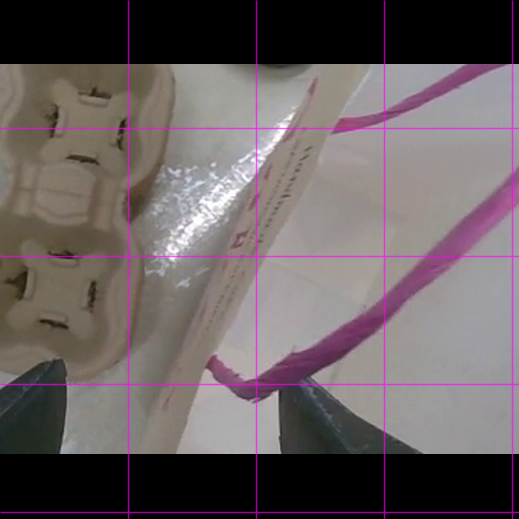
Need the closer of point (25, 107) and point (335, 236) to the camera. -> point (25, 107)
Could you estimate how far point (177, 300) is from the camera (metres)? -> approximately 0.415 meters
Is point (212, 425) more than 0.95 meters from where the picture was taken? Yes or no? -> no
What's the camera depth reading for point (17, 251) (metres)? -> approximately 0.361 meters
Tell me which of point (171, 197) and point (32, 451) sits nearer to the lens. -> point (32, 451)
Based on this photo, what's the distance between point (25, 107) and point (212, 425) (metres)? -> approximately 0.243 meters
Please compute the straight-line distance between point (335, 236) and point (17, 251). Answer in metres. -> approximately 0.221 meters
